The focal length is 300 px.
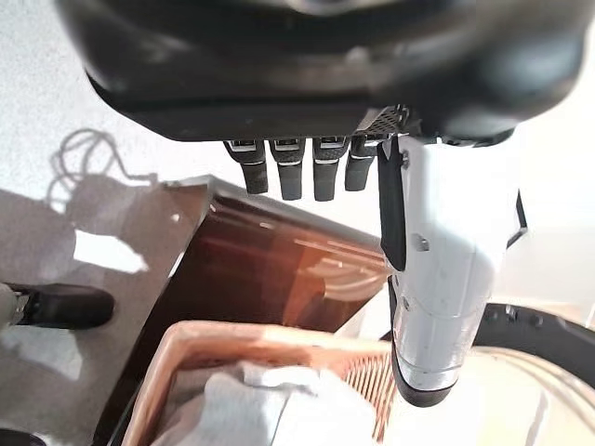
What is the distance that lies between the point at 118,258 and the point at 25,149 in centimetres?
20.6

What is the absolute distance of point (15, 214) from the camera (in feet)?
1.410

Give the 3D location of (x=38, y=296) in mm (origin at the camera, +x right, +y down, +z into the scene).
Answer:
(-356, 104, 399)

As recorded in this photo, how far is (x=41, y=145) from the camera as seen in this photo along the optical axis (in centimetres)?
45.0

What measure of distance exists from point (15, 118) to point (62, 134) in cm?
5.9

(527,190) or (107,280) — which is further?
(527,190)

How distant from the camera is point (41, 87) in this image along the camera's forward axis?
1.490 ft

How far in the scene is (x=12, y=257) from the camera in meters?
0.426

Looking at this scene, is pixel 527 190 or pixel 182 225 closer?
pixel 182 225

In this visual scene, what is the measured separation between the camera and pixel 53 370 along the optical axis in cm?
44.3

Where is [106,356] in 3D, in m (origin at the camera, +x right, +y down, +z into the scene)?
(-0.318, 0.220, 0.479)

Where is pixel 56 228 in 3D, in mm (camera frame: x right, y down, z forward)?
(-377, 14, 453)

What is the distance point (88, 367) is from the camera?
0.467 metres

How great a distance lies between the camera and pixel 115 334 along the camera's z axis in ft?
1.599

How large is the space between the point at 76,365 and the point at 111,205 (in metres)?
0.250

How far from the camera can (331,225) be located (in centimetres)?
33.1

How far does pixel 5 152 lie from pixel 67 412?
394 millimetres

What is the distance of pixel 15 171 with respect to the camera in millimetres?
432

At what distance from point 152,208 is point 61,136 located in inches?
6.59

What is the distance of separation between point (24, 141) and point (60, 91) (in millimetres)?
95
